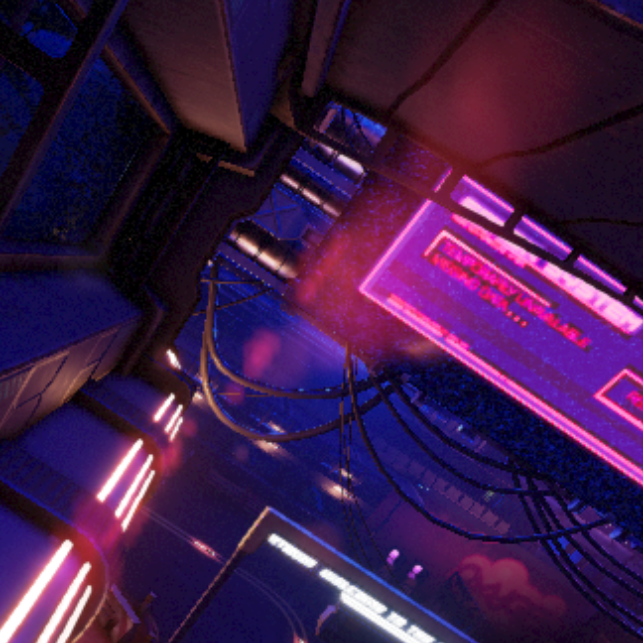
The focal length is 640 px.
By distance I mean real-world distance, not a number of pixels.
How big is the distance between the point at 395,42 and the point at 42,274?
8.52 feet

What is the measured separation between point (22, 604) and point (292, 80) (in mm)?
4274

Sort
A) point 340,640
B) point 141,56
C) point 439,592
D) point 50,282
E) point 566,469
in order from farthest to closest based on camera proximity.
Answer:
point 439,592 → point 566,469 → point 340,640 → point 50,282 → point 141,56

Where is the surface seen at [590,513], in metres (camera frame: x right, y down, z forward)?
(14.63, 10.93, 37.40)

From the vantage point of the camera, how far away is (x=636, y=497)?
13.3 m

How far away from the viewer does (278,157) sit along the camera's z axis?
6.36 metres

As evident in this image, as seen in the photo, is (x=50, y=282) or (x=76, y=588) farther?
(x=50, y=282)

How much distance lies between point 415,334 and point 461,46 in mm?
8867

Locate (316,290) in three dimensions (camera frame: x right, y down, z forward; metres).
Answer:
(-0.18, -0.52, 12.43)

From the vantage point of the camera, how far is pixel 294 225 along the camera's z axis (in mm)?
12540

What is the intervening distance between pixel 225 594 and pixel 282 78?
22343mm

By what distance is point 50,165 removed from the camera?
372 centimetres

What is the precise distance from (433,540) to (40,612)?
3729 cm

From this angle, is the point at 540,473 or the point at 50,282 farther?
the point at 540,473

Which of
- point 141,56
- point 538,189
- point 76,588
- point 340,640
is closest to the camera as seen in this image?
point 76,588

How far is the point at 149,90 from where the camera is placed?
4116mm

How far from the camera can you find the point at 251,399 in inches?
1405

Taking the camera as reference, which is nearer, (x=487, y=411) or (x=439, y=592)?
(x=487, y=411)

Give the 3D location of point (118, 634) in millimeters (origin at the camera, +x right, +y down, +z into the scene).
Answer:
(-5665, 8774, 16129)

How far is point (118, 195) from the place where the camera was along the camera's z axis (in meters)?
5.27

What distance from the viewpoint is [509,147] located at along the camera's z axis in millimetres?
4994

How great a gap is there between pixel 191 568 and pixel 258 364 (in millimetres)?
14154

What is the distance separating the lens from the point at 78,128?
3817 millimetres
